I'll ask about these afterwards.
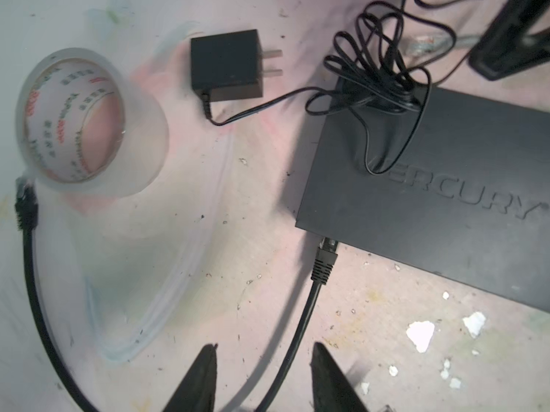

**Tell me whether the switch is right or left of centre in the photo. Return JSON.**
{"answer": "right"}

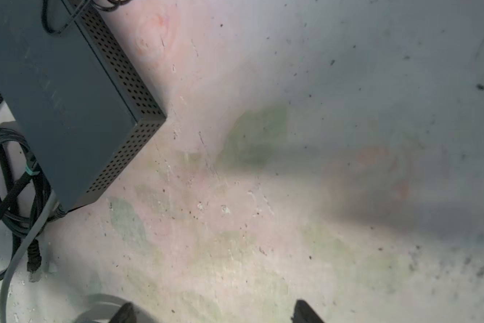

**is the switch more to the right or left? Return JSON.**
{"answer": "left"}

